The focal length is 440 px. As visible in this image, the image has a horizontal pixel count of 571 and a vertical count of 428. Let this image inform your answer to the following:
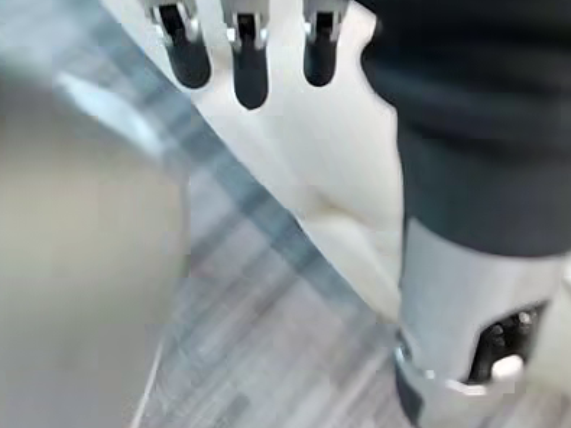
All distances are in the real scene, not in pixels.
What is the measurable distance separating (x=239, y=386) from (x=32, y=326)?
537 millimetres

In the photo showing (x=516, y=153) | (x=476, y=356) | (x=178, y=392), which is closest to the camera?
(x=516, y=153)

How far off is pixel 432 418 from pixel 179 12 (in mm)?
137

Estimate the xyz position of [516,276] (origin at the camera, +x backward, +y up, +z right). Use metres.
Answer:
(-0.075, -0.010, 0.039)

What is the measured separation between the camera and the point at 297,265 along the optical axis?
693 millimetres

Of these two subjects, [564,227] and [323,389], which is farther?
[323,389]

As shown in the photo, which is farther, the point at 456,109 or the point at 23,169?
the point at 23,169

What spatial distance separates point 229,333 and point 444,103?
24.55 inches

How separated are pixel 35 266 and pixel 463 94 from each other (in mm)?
149

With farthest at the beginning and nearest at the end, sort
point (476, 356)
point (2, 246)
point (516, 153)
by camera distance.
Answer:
point (2, 246) → point (476, 356) → point (516, 153)

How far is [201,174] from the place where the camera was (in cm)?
65.2

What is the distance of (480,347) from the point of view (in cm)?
8.5

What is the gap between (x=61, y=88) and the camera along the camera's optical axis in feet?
0.531

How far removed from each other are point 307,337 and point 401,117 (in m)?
0.657

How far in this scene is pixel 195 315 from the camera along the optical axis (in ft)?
2.069

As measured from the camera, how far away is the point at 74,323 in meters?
0.170

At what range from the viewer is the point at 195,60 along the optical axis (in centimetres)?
16.8

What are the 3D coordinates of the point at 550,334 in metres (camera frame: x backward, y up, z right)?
(-0.361, -0.096, 0.215)

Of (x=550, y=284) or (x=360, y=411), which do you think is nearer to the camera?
(x=550, y=284)

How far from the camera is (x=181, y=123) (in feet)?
2.142

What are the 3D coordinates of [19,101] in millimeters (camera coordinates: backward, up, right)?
(-146, 38, -89)

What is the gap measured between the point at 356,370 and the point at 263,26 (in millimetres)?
661

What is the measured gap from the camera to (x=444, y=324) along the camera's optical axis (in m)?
0.085
